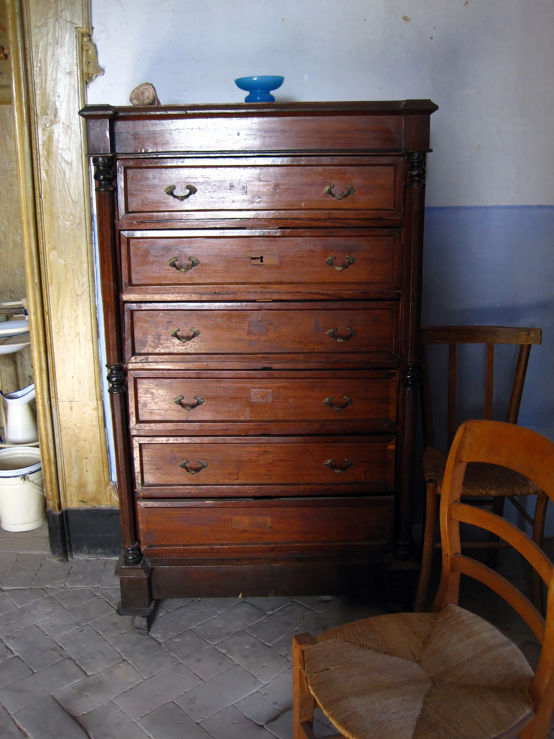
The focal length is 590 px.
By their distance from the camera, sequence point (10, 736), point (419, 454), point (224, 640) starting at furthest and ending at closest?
point (419, 454), point (224, 640), point (10, 736)

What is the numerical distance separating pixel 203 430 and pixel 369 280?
32.9 inches

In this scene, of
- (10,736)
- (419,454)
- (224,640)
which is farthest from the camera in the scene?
(419,454)

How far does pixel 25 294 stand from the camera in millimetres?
3779

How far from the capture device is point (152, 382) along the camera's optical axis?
2.23 meters

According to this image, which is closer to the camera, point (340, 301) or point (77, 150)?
point (340, 301)

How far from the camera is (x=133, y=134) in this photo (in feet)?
6.75

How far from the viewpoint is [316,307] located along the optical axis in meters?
2.15

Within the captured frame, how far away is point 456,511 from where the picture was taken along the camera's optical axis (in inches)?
61.0

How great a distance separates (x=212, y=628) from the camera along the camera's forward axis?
2.38 meters

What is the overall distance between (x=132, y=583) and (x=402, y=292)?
153 cm

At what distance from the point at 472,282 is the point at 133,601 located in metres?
2.02

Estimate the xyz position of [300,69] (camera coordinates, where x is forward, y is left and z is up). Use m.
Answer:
(2.55, -0.10, 1.30)

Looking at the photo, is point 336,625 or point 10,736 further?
point 336,625

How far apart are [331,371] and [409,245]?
531 mm

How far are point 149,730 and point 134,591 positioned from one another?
0.54 m

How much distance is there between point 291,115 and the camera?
2.02m

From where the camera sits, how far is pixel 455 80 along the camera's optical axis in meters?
2.56

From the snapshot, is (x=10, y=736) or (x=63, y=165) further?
(x=63, y=165)

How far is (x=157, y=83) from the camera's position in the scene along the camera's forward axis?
8.43 ft

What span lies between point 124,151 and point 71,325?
990 mm

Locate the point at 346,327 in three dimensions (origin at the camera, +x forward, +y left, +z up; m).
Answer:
(2.17, -0.25, 0.15)

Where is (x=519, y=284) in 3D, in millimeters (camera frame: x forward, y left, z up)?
(2748, -1128, 393)
